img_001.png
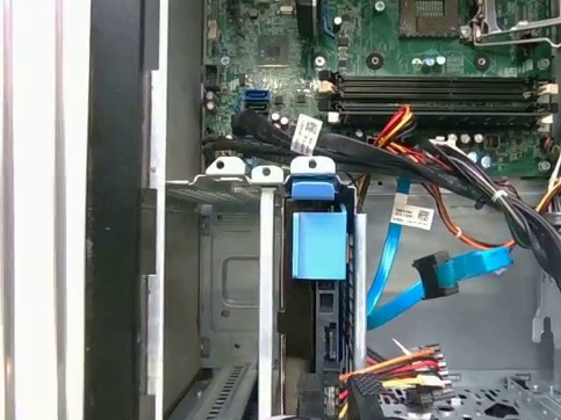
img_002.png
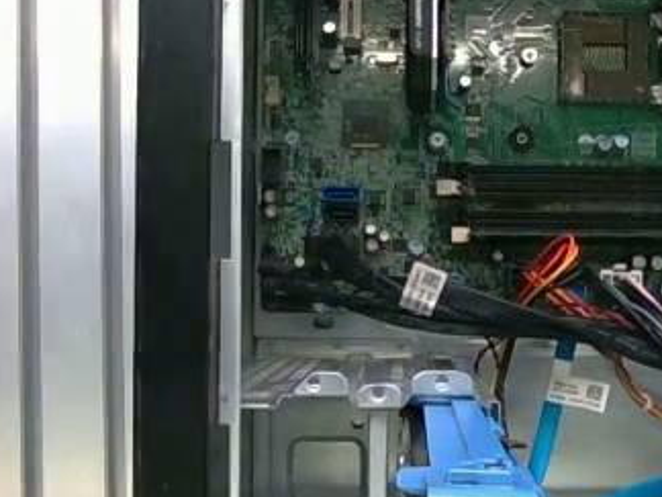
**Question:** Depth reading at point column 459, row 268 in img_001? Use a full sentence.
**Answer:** The range from the camera to point column 459, row 268 in img_001 is 15.1 centimetres.

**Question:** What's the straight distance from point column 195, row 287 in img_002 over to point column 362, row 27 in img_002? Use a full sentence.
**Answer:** Measured point to point, point column 195, row 287 in img_002 and point column 362, row 27 in img_002 are 19.5 centimetres apart.

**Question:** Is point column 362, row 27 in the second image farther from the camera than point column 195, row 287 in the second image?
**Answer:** Yes

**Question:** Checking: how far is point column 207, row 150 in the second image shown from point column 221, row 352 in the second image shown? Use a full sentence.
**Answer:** A straight line from point column 207, row 150 in the second image shown to point column 221, row 352 in the second image shown would be 5.4 centimetres long.

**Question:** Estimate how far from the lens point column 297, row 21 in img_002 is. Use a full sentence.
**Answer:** The camera's distance to point column 297, row 21 in img_002 comes out to 37.6 centimetres.

